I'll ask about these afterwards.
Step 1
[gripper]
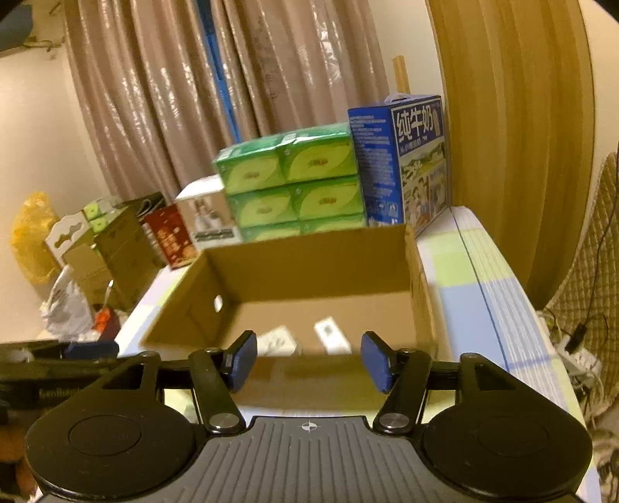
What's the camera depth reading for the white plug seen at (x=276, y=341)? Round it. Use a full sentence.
The picture puts the white plug seen at (x=276, y=341) at a depth of 40 cm.
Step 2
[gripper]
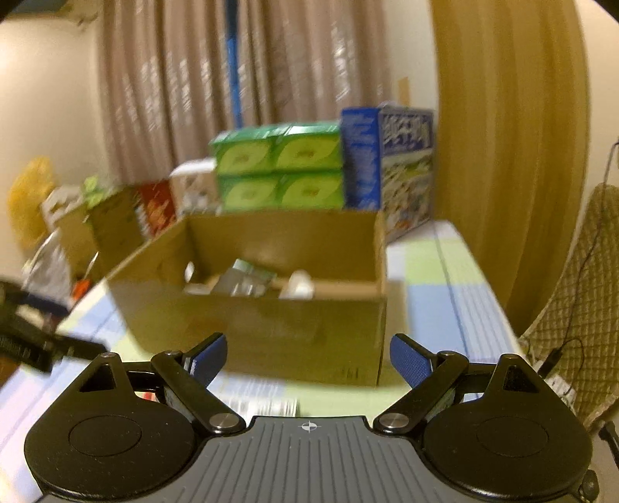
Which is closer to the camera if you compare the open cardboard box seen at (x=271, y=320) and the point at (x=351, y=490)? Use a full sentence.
For the open cardboard box seen at (x=271, y=320) versus the point at (x=351, y=490), closer to the camera is the point at (x=351, y=490).
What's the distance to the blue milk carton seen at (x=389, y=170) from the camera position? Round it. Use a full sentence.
From the lens, the blue milk carton seen at (x=389, y=170) is about 52 cm away.
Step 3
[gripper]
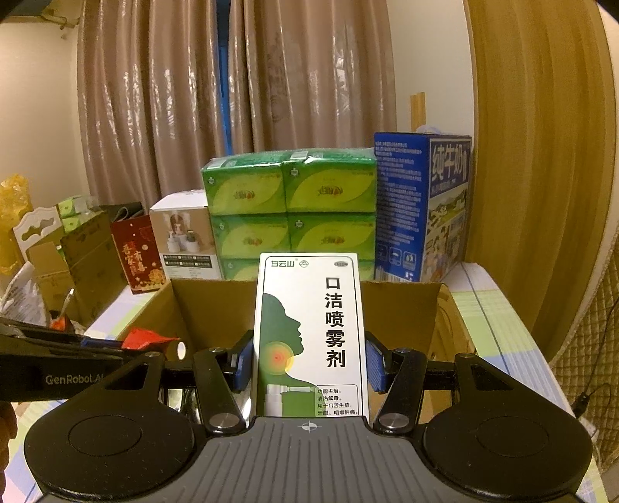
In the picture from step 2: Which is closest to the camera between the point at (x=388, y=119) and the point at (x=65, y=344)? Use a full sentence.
Between the point at (x=388, y=119) and the point at (x=65, y=344), the lens is nearest to the point at (x=65, y=344).
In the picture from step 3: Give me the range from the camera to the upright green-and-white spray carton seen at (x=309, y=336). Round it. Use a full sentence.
The picture puts the upright green-and-white spray carton seen at (x=309, y=336) at a depth of 13 cm.
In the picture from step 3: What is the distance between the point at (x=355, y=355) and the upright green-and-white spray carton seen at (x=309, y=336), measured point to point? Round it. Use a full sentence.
The Euclidean distance from the point at (x=355, y=355) to the upright green-and-white spray carton seen at (x=309, y=336) measures 2 cm.
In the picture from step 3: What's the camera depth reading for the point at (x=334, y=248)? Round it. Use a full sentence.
The point at (x=334, y=248) is at a depth of 46 cm.
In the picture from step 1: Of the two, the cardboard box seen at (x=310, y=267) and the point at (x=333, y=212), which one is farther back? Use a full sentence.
Between the cardboard box seen at (x=310, y=267) and the point at (x=333, y=212), the greater distance from the camera belongs to the point at (x=333, y=212).
